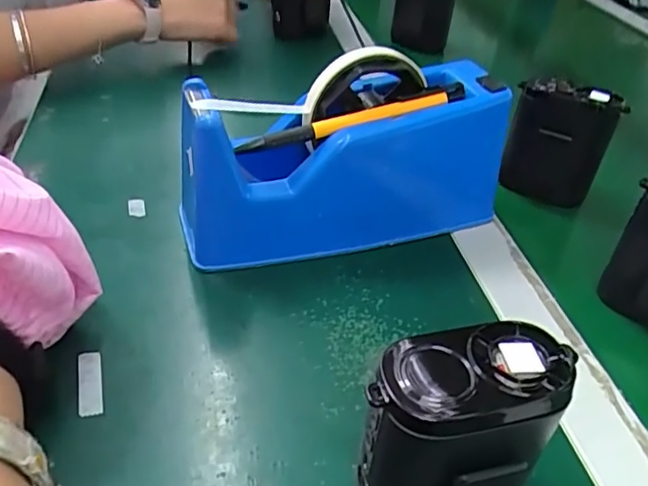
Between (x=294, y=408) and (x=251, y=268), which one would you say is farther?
(x=251, y=268)

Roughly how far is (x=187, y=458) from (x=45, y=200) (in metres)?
0.127

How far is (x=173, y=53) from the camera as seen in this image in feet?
2.042

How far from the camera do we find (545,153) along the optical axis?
425 millimetres

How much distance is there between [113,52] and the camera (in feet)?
1.875

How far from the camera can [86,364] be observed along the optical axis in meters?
0.277

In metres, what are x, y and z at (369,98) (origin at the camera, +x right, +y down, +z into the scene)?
(0.029, -0.092, 0.361)

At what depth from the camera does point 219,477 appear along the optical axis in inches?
9.41

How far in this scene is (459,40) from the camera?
1.259 meters

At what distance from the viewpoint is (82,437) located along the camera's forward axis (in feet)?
0.814

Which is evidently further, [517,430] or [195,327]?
[195,327]

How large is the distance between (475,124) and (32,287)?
266mm

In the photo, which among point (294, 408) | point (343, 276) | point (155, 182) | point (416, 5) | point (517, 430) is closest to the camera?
point (517, 430)

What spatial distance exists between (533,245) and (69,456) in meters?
0.354

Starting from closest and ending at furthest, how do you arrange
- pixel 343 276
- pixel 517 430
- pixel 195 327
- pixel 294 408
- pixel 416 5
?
pixel 517 430
pixel 294 408
pixel 195 327
pixel 343 276
pixel 416 5

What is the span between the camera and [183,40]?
0.602m

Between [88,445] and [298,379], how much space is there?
3.87 inches

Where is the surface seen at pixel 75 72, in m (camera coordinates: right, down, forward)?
(-0.260, -0.178, 0.595)

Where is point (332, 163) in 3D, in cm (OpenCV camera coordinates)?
(0.5, -4.6, 32.9)

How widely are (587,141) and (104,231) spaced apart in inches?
13.32

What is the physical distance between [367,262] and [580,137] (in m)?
0.186

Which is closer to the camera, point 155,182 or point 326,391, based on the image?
point 326,391

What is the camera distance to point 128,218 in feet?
1.233
